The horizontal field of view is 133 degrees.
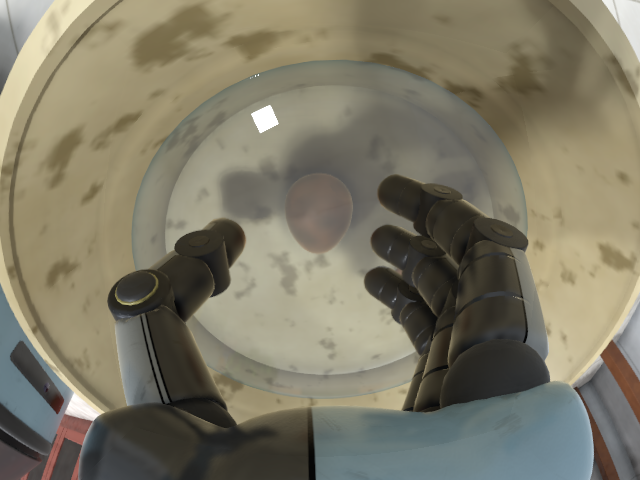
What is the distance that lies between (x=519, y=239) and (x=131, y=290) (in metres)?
0.14

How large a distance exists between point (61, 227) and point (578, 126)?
23.3cm

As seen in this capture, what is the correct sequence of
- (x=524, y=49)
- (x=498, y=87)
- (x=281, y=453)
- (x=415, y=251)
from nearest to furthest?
1. (x=281, y=453)
2. (x=524, y=49)
3. (x=498, y=87)
4. (x=415, y=251)

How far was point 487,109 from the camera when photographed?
111mm

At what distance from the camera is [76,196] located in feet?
0.30

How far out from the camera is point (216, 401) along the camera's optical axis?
0.07 metres

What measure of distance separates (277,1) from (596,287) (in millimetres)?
213

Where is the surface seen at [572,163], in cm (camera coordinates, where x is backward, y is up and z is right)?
(-9.1, 3.7, 12.4)

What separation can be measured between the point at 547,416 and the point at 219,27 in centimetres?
11.9

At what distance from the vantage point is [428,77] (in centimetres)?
11.1

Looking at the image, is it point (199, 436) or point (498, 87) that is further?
point (498, 87)

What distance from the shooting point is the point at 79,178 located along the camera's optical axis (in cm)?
8.7

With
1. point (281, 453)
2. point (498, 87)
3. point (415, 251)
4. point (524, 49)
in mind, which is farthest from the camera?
point (415, 251)

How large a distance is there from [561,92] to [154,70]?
0.476 feet

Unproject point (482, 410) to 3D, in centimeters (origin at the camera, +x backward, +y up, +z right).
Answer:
(-3.2, -2.7, 2.6)

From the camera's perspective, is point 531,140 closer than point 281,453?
No

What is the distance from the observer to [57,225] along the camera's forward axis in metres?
0.09

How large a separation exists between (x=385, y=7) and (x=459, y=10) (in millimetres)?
23

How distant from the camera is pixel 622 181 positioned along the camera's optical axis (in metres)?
0.06

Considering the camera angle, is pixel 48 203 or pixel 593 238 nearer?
pixel 48 203

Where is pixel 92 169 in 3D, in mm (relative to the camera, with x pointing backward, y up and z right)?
(-92, 32, -103)

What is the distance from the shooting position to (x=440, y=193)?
0.386 feet

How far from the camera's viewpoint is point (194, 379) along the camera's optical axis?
65mm
